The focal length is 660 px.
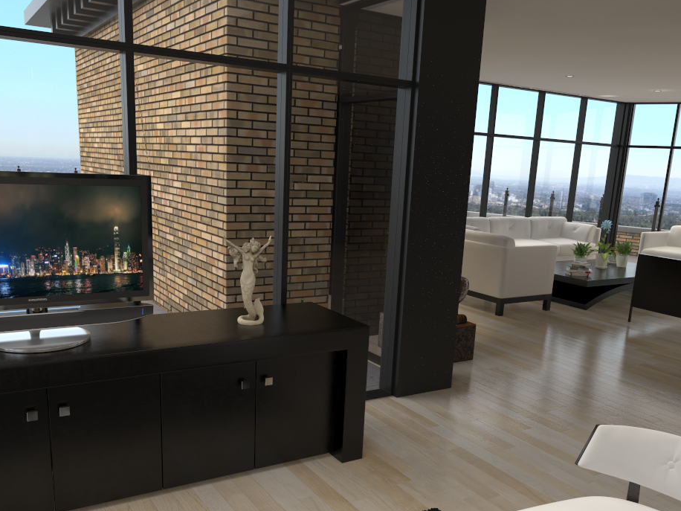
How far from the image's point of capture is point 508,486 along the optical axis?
320 centimetres

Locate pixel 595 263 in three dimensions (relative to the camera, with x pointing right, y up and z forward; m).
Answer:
(3.36, -0.11, 8.64)

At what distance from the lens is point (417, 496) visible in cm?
306

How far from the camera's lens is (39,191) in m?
2.74

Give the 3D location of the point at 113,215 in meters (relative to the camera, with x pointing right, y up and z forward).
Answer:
(-0.99, 0.17, 2.91)

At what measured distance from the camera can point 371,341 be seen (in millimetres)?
4352

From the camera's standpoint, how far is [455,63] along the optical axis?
4251 millimetres

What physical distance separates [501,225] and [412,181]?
592 centimetres

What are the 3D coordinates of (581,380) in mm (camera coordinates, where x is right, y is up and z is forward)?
(1856, -960, 4969)

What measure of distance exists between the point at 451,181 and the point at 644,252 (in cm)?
654

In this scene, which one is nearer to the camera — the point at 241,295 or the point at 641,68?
the point at 241,295

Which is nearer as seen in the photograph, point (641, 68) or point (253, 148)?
point (253, 148)

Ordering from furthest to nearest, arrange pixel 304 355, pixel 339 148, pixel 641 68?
pixel 641 68
pixel 339 148
pixel 304 355

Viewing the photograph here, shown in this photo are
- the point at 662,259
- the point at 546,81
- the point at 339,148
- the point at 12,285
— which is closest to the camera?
the point at 12,285

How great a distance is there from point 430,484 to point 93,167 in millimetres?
2290

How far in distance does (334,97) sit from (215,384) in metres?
1.86

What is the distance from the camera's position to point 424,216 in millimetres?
4302

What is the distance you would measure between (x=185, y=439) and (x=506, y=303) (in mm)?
4845

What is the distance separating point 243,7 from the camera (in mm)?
3596

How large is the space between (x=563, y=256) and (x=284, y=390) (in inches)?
295

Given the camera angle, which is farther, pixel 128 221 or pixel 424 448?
pixel 424 448

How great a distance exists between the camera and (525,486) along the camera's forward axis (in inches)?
126

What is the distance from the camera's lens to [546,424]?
405cm
